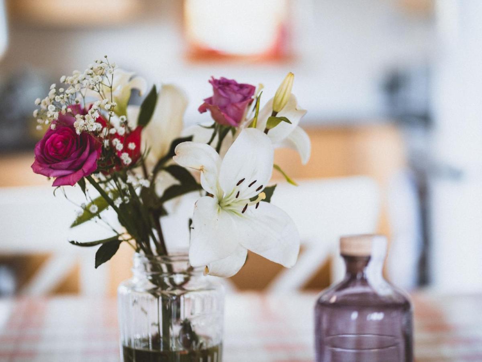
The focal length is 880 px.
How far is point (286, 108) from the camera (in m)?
0.81
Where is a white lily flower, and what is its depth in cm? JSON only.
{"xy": [236, 206], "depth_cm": 76.0}
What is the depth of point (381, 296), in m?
0.89
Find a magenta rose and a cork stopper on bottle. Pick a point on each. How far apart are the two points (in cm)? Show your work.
Magenta rose: at (66, 152), depth: about 73.2 cm
Cork stopper on bottle: at (363, 245), depth: about 87.3 cm
Gap across the image: about 28.1 cm
Depth gap = 87.3 - 73.2 = 14.1 cm
Straight-line distance = sqrt(gap across the image^2 + depth gap^2) = sqrt(28.1^2 + 14.1^2) = 31.4 cm
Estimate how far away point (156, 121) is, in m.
0.86
